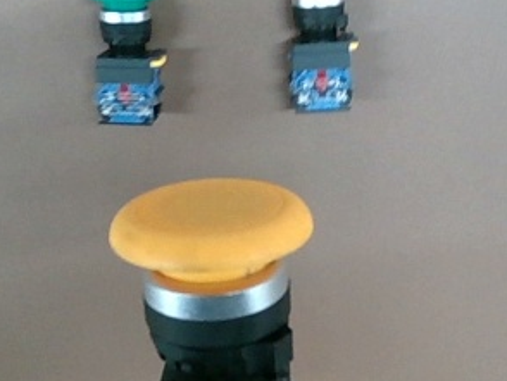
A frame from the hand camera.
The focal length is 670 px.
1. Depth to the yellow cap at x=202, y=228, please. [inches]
5.0 inches
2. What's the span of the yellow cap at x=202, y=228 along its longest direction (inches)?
1.5 inches
